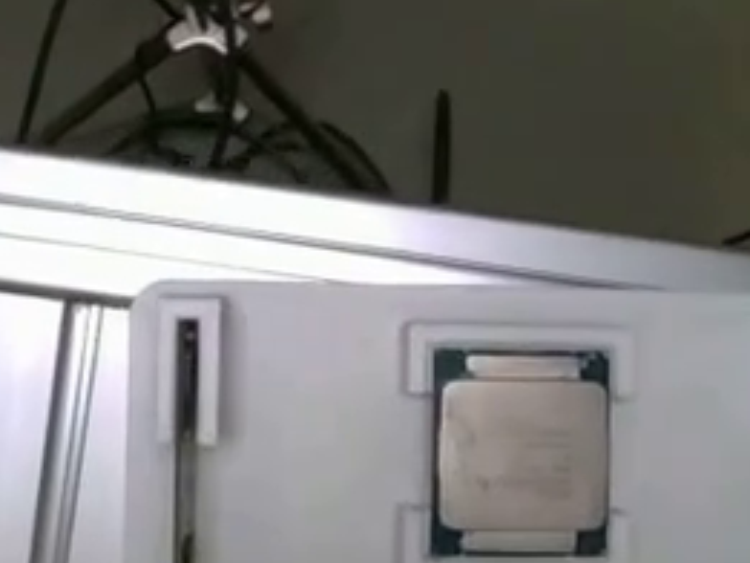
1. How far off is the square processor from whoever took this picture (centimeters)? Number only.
28.1
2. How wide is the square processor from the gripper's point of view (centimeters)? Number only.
4.3
